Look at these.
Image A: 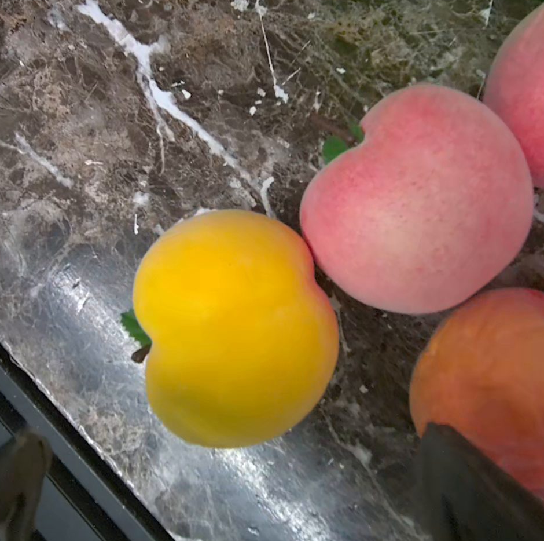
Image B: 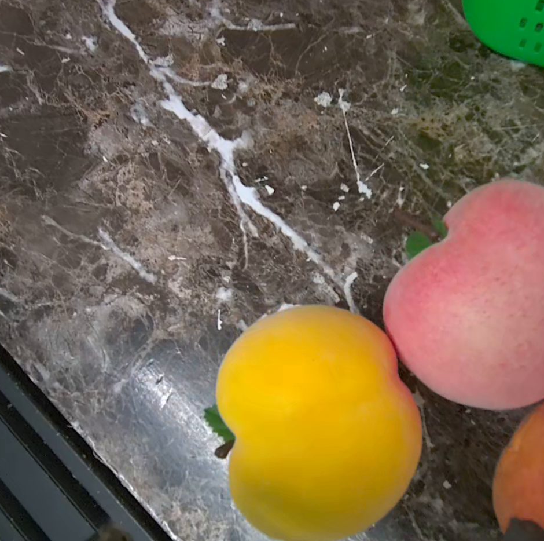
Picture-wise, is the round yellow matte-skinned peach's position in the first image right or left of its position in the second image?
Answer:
Left
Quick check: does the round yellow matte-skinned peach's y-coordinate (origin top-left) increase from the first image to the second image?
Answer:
Yes
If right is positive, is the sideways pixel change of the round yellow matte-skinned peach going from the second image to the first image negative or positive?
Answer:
Negative
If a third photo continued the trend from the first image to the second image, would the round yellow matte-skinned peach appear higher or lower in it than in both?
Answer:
Lower
